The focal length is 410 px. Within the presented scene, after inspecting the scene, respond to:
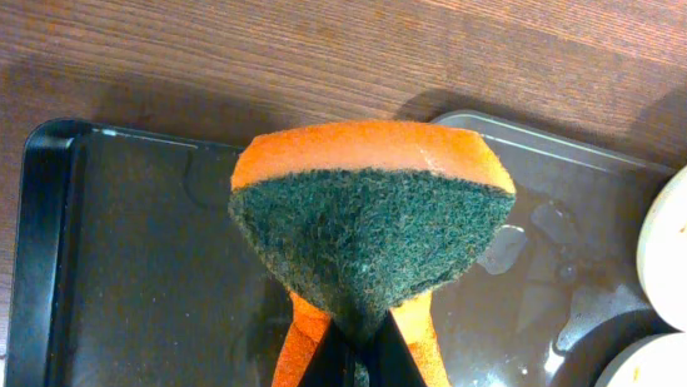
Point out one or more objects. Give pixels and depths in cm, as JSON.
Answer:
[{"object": "orange-and-green sponge", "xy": [372, 237], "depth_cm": 7.4}]

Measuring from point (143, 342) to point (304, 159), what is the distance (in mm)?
305

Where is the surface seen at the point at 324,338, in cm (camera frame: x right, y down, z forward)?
(-0.4, 2.8, 8.0)

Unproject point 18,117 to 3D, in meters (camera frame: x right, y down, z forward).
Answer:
(-0.219, -0.052, 0.284)

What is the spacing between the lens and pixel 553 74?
0.330 m

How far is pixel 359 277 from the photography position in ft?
0.258

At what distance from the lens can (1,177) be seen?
28.8cm

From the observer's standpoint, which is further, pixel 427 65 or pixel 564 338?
pixel 564 338

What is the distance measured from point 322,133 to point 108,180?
27.0cm

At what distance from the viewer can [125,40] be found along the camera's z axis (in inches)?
11.27

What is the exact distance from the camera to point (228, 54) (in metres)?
0.295

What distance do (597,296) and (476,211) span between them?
1.223ft

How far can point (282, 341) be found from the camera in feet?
1.078

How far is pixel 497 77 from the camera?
0.324 metres

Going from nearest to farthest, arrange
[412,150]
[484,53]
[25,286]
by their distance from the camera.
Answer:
[412,150] → [25,286] → [484,53]

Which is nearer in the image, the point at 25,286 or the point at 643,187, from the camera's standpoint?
the point at 25,286

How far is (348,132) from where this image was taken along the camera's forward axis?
0.252 feet

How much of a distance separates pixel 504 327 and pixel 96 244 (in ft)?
1.100
